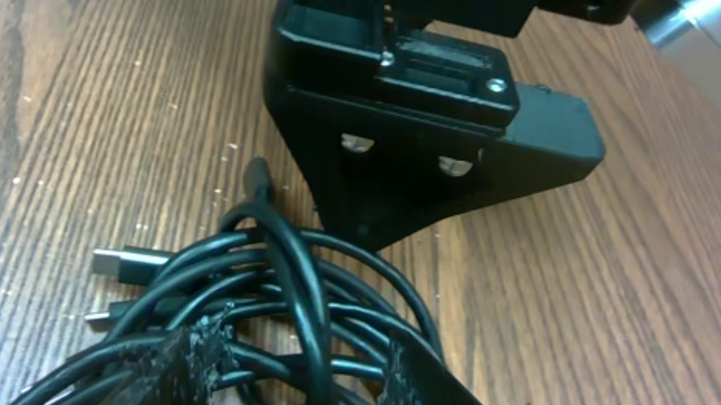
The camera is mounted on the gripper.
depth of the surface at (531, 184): 4.3 inches
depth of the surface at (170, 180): 6.7 inches
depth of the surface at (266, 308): 5.7 inches
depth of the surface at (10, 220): 5.6 inches
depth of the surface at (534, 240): 8.6 inches
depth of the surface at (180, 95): 7.3 inches
